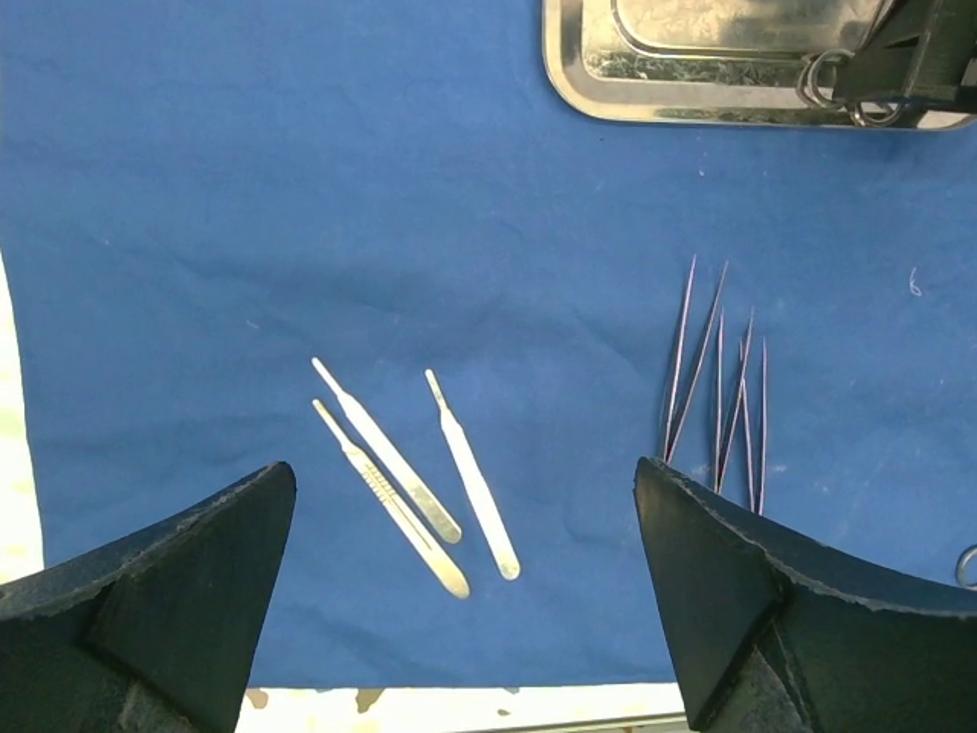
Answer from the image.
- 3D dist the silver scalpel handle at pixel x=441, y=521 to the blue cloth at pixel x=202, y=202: 206 mm
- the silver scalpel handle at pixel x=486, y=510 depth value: 327 mm
